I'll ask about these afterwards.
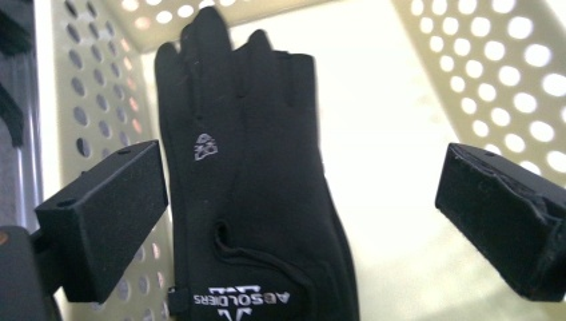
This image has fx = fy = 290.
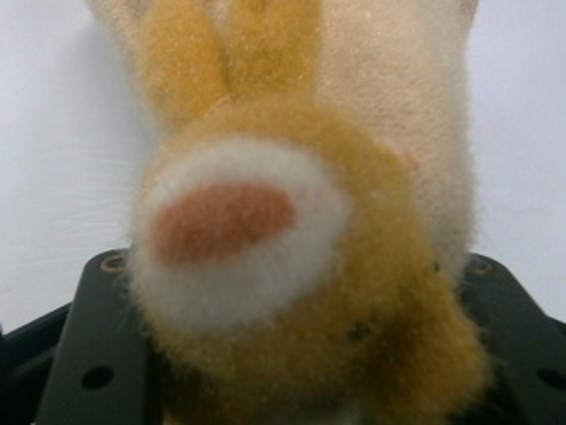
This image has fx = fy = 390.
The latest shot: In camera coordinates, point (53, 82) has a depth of 5 inches.
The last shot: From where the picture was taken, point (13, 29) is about 5 inches away.
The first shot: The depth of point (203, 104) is 7 inches.
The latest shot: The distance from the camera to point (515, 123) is 6 inches.
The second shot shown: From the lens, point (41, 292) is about 4 inches away.
